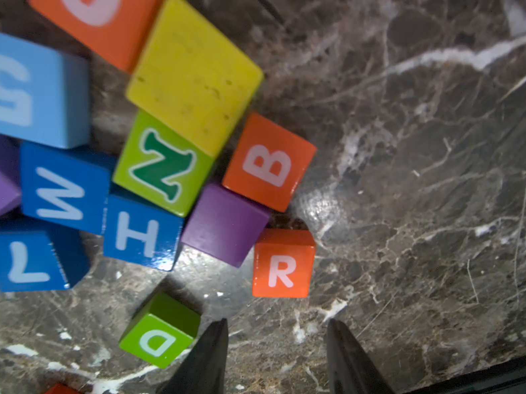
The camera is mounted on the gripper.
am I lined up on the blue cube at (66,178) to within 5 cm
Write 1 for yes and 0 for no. 0
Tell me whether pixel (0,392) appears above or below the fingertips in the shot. below
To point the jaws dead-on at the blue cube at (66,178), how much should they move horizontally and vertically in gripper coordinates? left by 8.2 cm / up by 5.8 cm
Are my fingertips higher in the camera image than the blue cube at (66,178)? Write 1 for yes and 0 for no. 0
